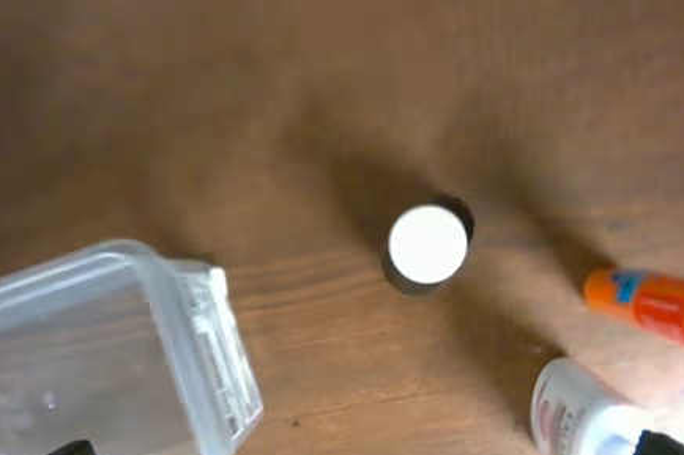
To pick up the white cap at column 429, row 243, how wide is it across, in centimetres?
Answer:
3.0
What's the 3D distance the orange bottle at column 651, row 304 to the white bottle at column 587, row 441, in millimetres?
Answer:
62
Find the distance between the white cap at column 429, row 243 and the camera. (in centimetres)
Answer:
19.7
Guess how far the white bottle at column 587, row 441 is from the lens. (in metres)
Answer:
0.212
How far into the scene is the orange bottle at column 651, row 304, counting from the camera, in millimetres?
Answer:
207
